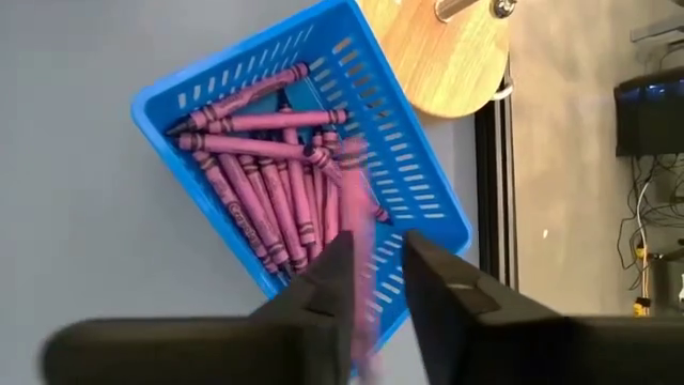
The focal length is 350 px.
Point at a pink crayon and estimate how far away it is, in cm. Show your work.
Location: (276, 249)
Edge pixels: (224, 154), (286, 268)
Apparent span = √((286 − 224)² + (268 − 154)²) = 130 px
True span ≈ 7.0 cm
Depth = focal length × true span ÷ apparent span = 350 × 7.0 ÷ 130 = 18.8 cm
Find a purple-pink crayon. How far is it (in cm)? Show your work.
Location: (283, 119)
Edge pixels: (207, 125), (346, 113)
Apparent span = √((346 − 207)² + (125 − 113)²) = 140 px
True span ≈ 7.8 cm
Depth = focal length × true span ÷ apparent span = 350 × 7.8 ÷ 140 = 19.5 cm
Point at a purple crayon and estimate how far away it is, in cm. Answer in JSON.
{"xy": [215, 111], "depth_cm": 16.4}
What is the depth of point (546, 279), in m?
1.781
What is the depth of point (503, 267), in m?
0.284
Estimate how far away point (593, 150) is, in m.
2.026
